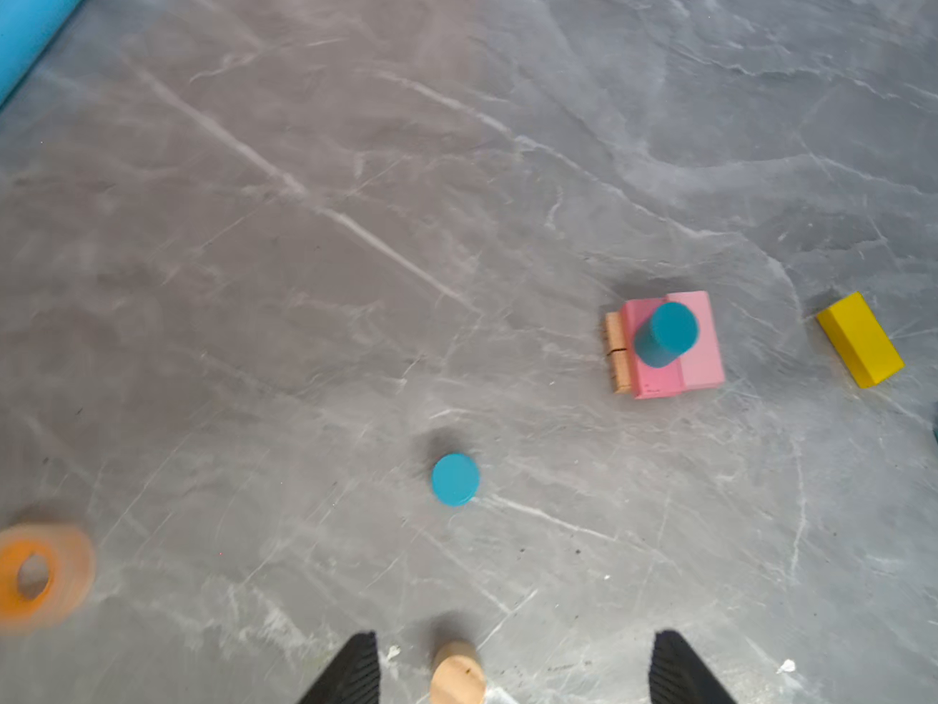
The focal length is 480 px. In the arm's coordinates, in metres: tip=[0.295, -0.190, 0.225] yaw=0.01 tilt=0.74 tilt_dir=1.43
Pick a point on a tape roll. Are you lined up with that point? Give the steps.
Tape roll: pixel (6, 607)
Spot straight below the gripper: (465, 571)
Offset right in the picture: about -0.242 m
Offset up in the picture: about -0.012 m
Picture right, in the arm's axes = (cos(yaw), sin(yaw)) = (cos(0.01), sin(0.01)) = (1.000, 0.010)
Picture up, in the arm's axes = (-sin(yaw), cos(yaw)) = (-0.010, 1.000)
Move = offset right * picture right + offset up * picture up = -0.242 * (1.000, 0.010) + (-0.012) * (-0.010, 1.000) = (-0.242, -0.014) m
Goal = tip + move = (0.295, -0.190) + (-0.242, -0.014) = (0.053, -0.204) m
Length of the move = sqrt((-0.242)^2 + (-0.014)^2) = 0.242 m
Lined up (within 0.02 m)? 0.242 >= 0.02, so no
